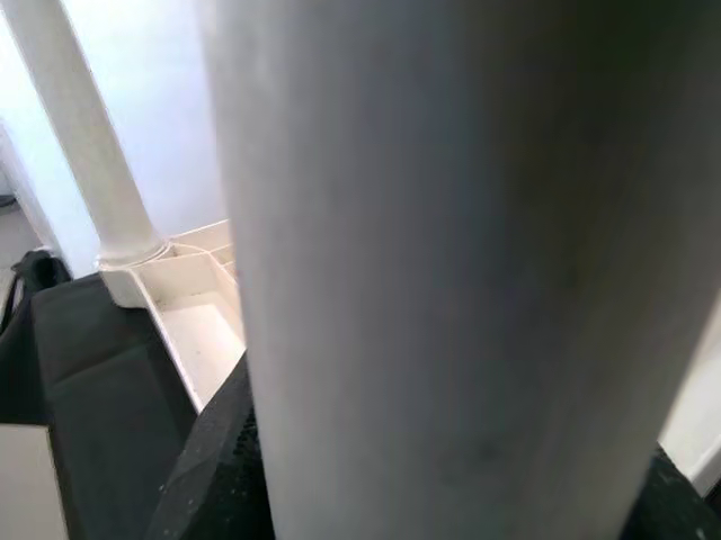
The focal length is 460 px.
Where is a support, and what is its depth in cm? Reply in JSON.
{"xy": [88, 149], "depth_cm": 36.9}
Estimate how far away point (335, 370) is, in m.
0.05
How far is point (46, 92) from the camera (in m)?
0.34
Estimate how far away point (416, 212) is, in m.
0.04
